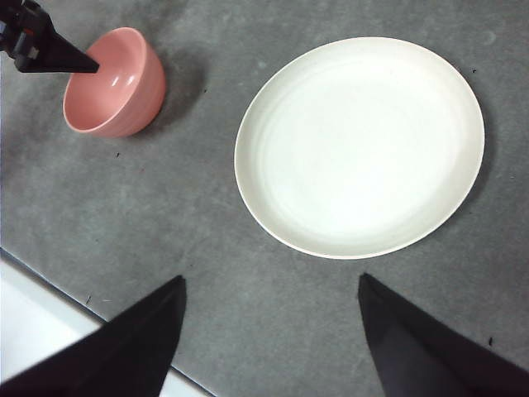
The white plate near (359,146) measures 19.9 cm across.
